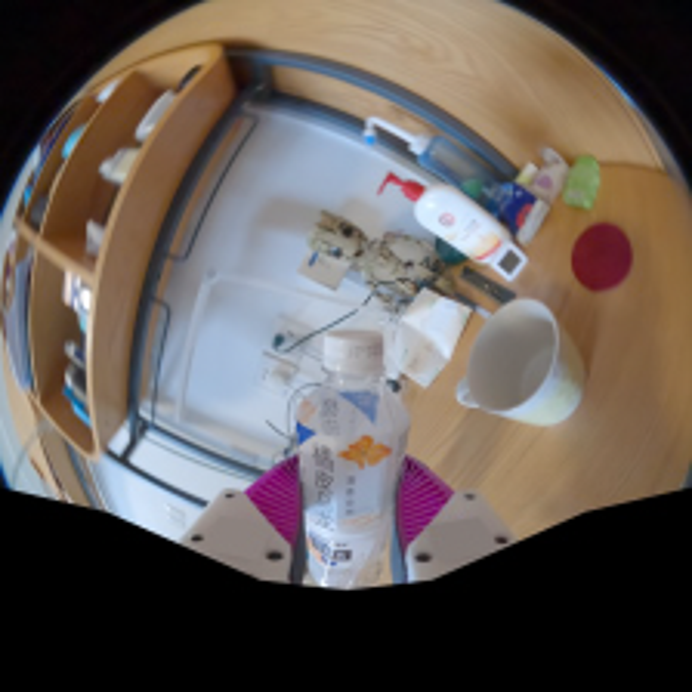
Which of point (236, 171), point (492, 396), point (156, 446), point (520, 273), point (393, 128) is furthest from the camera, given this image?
point (156, 446)

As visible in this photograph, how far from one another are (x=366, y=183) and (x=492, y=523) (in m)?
0.570

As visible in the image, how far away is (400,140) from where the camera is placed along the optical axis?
40.9 cm

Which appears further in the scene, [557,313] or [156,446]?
[156,446]

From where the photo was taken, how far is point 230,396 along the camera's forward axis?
593 mm

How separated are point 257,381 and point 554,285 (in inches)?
22.90

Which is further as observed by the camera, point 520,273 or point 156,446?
point 156,446

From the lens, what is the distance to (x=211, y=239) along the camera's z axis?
476mm

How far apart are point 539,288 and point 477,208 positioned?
5.13 inches

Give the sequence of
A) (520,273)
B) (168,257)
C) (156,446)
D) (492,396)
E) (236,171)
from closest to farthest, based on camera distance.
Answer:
(492,396), (520,273), (168,257), (236,171), (156,446)

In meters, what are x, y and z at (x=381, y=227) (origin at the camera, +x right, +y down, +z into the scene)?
(0.069, -0.241, 0.514)

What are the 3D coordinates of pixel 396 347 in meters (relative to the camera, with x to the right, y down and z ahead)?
(0.071, 0.004, 0.384)

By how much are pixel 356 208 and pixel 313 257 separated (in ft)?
0.480

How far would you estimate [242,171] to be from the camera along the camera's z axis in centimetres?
43.8

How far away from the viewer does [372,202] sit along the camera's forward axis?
1.627 ft

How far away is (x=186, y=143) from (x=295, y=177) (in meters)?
0.243

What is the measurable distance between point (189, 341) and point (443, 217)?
0.479 metres

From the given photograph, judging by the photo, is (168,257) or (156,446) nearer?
(168,257)

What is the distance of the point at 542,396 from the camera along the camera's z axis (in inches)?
5.66

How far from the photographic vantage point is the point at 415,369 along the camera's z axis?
0.365 m

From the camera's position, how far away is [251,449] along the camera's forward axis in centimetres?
65.1

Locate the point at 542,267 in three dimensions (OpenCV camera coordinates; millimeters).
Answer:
(231, -92, 248)

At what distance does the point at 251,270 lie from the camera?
1.673 ft
